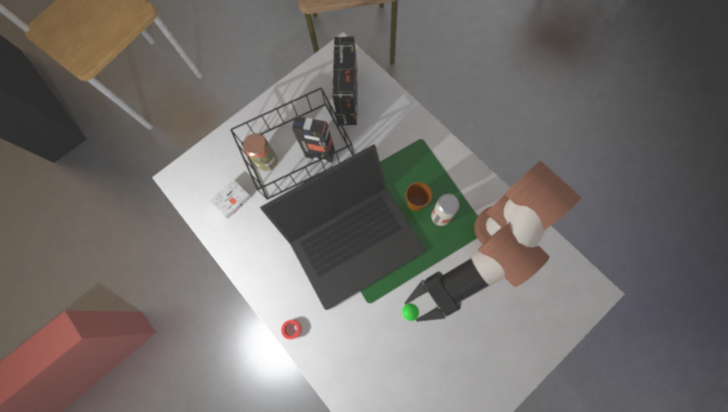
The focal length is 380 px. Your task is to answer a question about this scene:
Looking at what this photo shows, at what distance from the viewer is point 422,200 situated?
3.533 ft

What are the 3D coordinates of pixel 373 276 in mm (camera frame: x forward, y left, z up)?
(1016, -24, -190)

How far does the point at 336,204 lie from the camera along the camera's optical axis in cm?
102.2

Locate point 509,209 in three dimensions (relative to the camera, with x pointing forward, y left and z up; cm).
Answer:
(81.7, -31.3, -0.8)

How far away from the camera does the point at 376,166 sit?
982 millimetres

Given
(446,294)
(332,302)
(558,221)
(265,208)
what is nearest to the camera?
(446,294)

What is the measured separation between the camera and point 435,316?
0.799 metres

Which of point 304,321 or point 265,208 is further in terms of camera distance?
point 304,321

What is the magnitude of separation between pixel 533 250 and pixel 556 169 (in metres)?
1.308

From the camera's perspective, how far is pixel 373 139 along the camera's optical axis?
114.1 cm

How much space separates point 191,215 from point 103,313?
747mm

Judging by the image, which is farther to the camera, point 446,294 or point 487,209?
point 487,209

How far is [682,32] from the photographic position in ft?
6.589

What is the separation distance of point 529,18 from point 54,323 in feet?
8.349

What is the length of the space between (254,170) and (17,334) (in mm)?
1550

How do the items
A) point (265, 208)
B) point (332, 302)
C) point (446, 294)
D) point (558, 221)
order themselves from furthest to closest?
point (558, 221) > point (332, 302) > point (265, 208) > point (446, 294)

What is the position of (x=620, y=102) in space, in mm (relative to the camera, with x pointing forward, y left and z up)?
(1912, -1292, 521)

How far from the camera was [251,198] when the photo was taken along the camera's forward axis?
110.6 cm

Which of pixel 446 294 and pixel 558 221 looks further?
pixel 558 221

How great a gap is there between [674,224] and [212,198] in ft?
6.439

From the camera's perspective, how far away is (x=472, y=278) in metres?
0.742

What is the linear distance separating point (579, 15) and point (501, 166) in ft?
3.291

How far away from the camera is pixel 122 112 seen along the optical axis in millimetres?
2024
